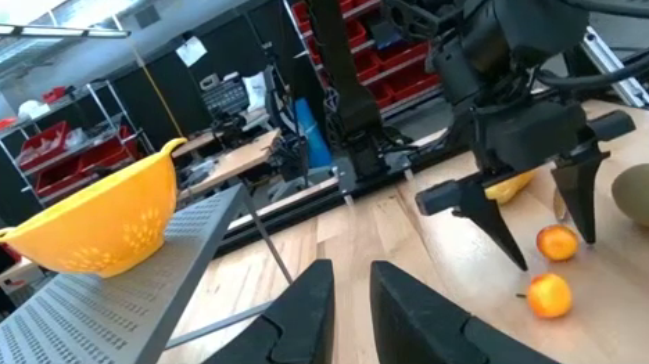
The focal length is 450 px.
The spot at pixel x=32, y=194 sits 482 centimetres from the camera.
The spot at pixel x=315, y=122 sits 410 centimetres from the camera.
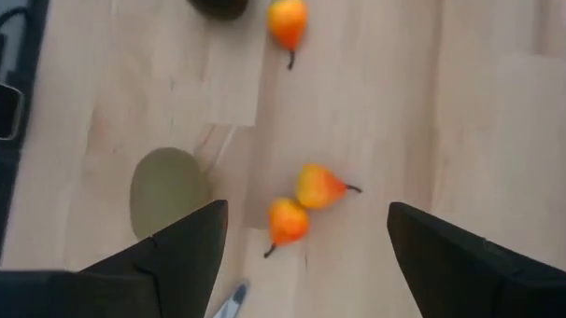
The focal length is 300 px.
The spot at pixel x=562, y=22 sits 23 centimetres from the camera.
The spot at pixel x=190, y=129 sits 25 centimetres from the camera.
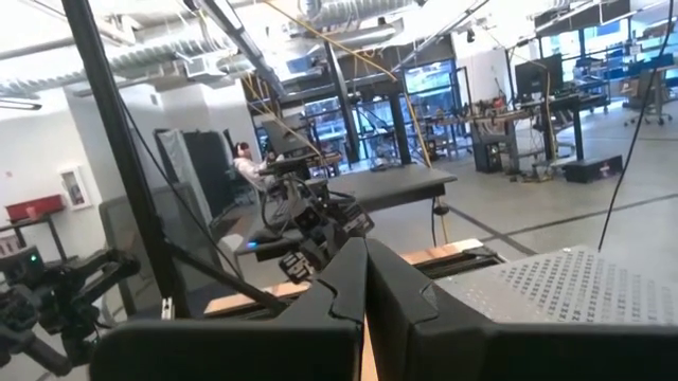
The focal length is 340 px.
The spot at pixel x=588, y=202 sits 336 centimetres from the camera.
The spot at pixel x=567, y=307 sits 37 centimetres from the camera.
